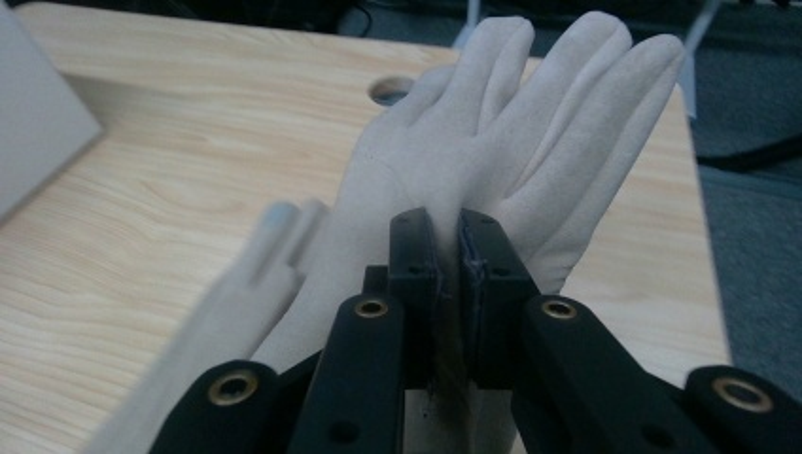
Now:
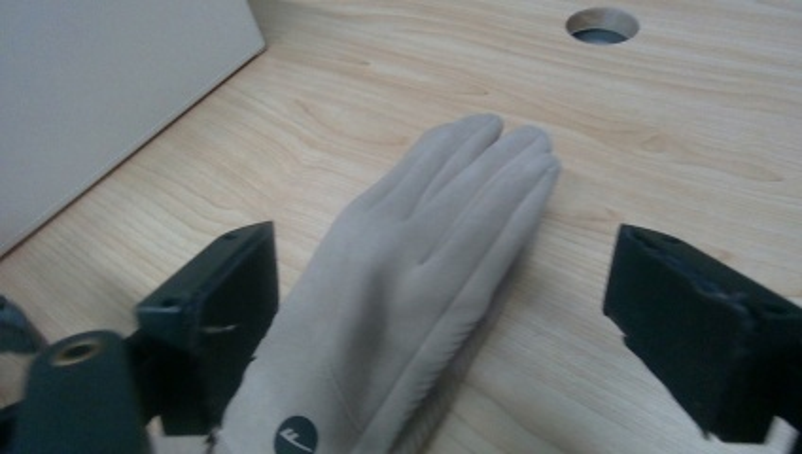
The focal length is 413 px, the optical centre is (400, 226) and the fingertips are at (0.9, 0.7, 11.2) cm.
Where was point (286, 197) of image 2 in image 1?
[138, 272]
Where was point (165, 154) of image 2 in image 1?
[2, 250]
